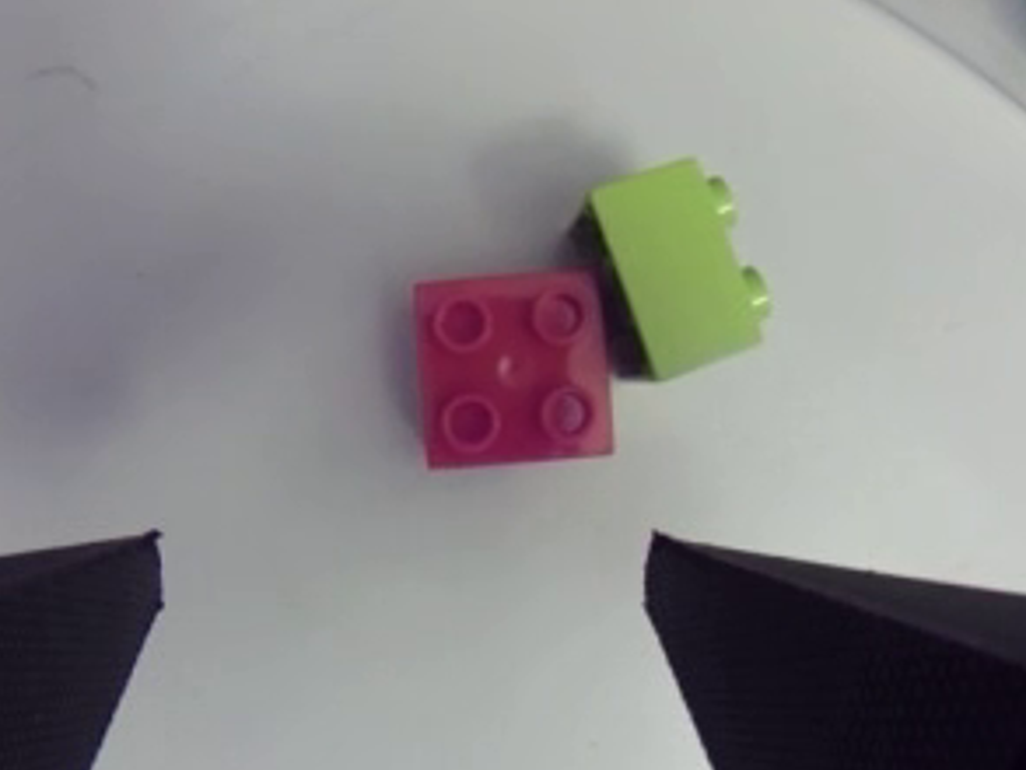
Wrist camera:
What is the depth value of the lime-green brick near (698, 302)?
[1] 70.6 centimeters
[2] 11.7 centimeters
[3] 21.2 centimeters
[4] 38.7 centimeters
2
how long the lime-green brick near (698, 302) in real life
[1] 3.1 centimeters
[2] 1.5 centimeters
1
